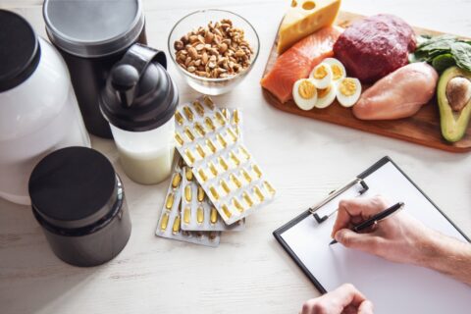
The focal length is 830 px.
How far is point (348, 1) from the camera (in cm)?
134.1
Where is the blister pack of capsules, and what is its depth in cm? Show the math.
Pixel: (220, 160)
Endpoints: (186, 103), (251, 212)
Apparent size = √((251 − 186)² + (212 − 103)²) = 127 px
Actual size ≈ 17.4 cm
Distance = focal length × actual size / apparent size = 830 × 17.4 / 127 = 113.7 cm
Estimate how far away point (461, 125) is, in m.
1.204
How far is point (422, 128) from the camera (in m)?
1.217
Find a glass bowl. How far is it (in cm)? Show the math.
Pixel: (203, 22)
Endpoints: (204, 10), (222, 93)
Apparent size = √((222 − 204)² + (93 − 10)²) = 85 px
Actual size ≈ 12.5 cm
Distance = focal length × actual size / apparent size = 830 × 12.5 / 85 = 122.1 cm
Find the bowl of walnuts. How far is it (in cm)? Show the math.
Pixel: (213, 50)
Endpoints: (168, 44), (257, 55)
Apparent size = √((257 − 168)² + (55 − 44)²) = 90 px
Actual size ≈ 12.9 cm
Distance = focal length × actual size / apparent size = 830 × 12.9 / 90 = 119.0 cm
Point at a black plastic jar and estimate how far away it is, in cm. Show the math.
Pixel: (80, 206)
Endpoints: (58, 150), (102, 263)
Apparent size = √((102 − 58)² + (263 − 150)²) = 121 px
Actual size ≈ 14.3 cm
Distance = focal length × actual size / apparent size = 830 × 14.3 / 121 = 98.1 cm
